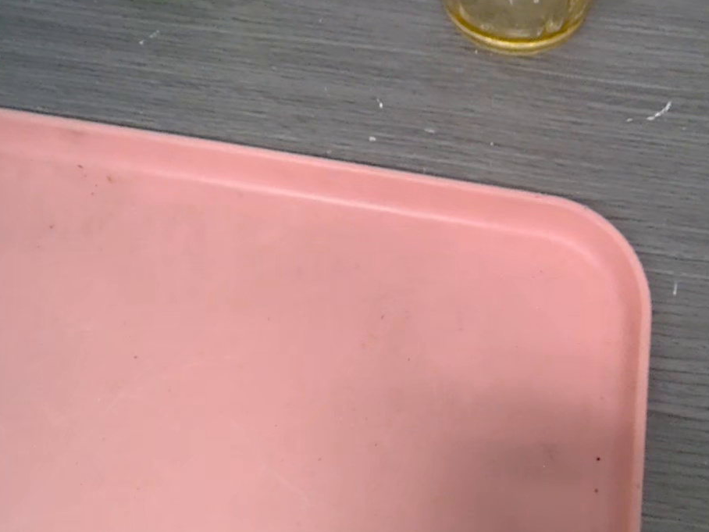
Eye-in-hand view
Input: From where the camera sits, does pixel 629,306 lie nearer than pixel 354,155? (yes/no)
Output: yes
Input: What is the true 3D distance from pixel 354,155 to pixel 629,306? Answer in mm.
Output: approx. 110 millimetres
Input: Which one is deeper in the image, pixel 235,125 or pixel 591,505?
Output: pixel 235,125
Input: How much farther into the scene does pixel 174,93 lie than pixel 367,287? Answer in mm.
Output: approx. 49 millimetres
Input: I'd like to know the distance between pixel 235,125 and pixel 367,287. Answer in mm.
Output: approx. 81 millimetres
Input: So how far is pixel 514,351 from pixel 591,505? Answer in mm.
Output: approx. 49 millimetres
